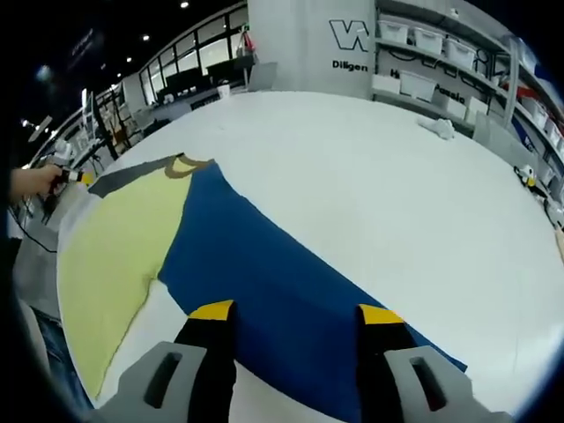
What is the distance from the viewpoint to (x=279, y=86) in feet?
6.641

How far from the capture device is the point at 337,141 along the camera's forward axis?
1.121 feet

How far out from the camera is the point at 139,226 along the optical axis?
8.34 inches

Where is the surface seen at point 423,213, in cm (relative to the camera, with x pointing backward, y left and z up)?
(-20.3, -17.4, 0.9)

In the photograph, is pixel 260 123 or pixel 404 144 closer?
pixel 404 144

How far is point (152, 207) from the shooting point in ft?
0.783

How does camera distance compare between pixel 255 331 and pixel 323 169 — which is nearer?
pixel 255 331

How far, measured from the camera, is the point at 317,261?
6.73 inches

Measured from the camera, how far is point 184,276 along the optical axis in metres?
0.161

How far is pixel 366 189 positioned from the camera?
0.780ft

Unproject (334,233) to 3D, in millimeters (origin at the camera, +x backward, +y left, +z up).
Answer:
(-192, -44, -14)

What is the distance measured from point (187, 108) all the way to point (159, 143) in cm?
180.7

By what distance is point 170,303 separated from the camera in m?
0.143

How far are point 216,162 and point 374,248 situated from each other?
11.28 inches

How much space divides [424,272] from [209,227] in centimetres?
24.2

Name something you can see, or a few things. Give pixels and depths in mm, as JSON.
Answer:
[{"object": "darker collar", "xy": [188, 166], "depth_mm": 311}, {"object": "blue panel", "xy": [264, 291], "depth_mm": 152}]

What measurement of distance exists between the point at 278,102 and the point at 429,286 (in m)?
0.735

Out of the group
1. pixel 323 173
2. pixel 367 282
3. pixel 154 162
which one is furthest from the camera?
pixel 154 162
